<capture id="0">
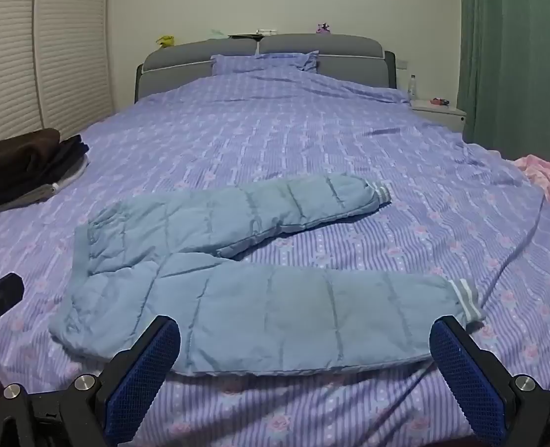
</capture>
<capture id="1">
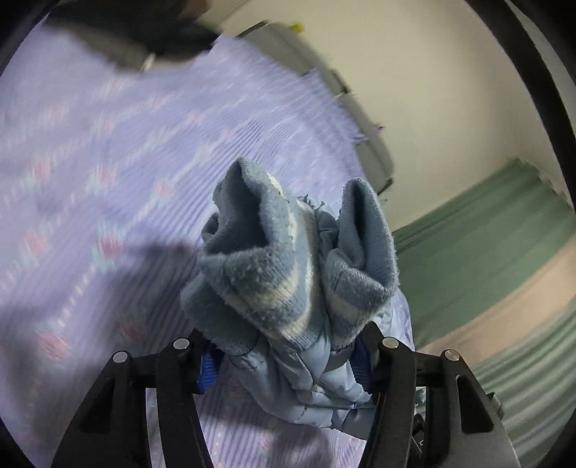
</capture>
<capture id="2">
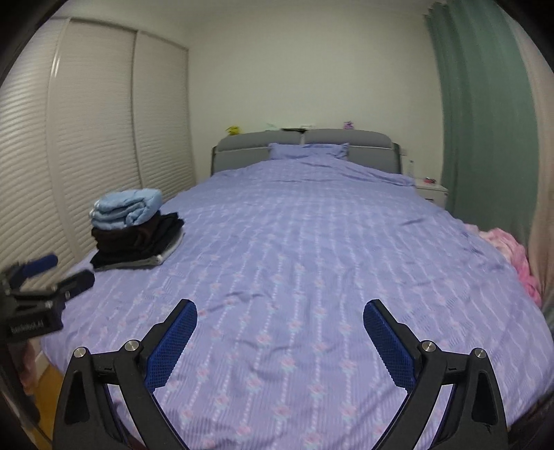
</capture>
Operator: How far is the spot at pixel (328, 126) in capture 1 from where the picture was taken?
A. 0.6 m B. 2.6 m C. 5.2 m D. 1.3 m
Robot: D
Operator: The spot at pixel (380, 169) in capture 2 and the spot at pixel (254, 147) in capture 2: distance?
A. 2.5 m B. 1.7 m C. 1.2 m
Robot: C
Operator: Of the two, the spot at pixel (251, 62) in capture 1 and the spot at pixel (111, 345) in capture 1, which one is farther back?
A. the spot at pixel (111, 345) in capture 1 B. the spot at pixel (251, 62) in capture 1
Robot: B
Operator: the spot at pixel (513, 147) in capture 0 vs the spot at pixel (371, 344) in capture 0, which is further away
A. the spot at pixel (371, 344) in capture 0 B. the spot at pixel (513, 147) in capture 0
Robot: B
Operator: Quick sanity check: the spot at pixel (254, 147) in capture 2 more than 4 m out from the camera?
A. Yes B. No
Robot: B
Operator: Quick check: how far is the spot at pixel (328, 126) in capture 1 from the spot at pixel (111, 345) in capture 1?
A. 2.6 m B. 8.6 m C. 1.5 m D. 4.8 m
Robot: C
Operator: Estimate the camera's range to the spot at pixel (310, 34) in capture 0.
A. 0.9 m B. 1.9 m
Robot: B
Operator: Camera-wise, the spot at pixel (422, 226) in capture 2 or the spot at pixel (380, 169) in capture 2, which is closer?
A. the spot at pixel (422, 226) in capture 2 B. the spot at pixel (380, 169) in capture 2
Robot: A
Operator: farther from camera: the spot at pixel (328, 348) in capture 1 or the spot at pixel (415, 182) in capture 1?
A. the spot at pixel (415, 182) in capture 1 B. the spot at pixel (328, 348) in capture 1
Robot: A
